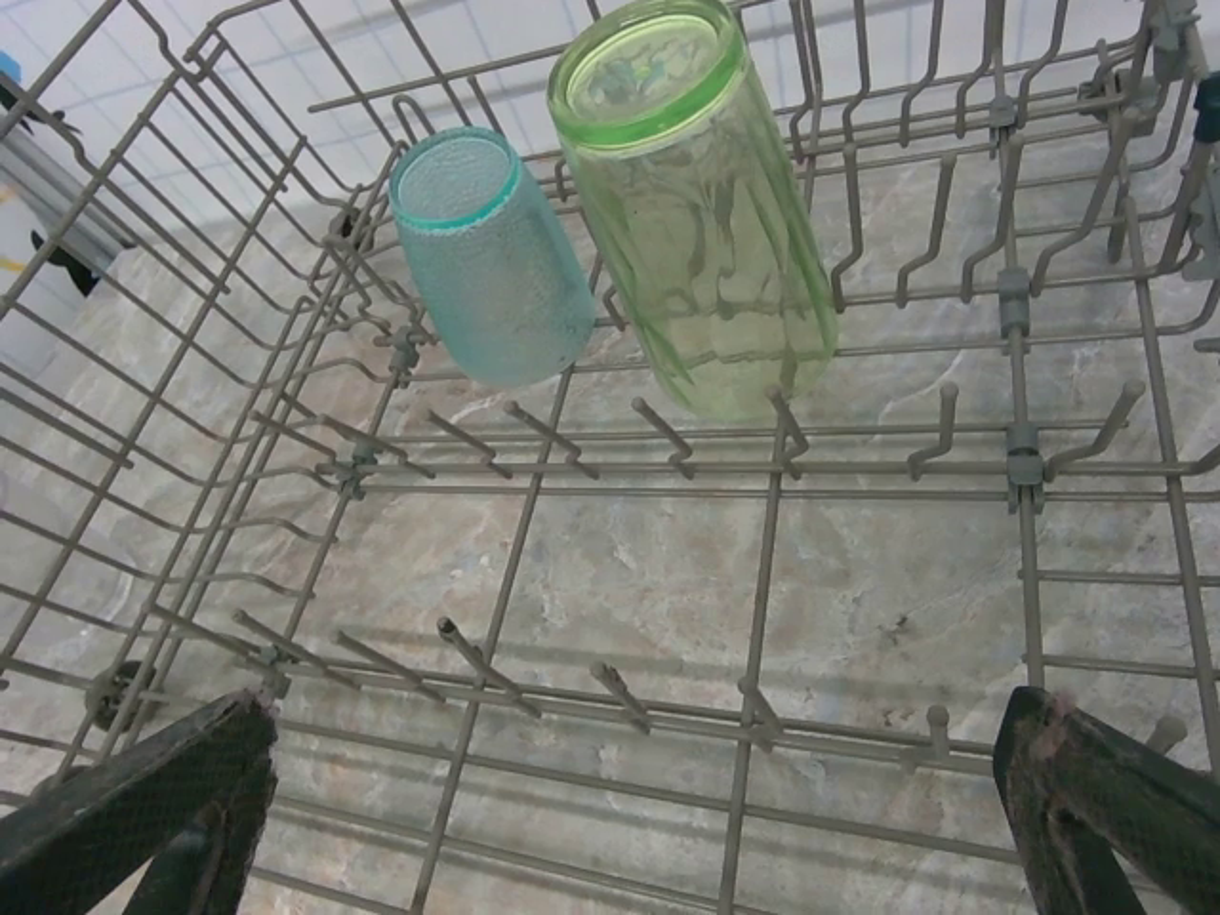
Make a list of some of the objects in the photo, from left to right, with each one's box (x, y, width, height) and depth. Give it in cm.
gray metal dish rack: [0, 0, 1220, 913], 36.4 cm
blue glass: [391, 128, 204, 259], 29.9 cm
green glass: [547, 0, 290, 419], 21.1 cm

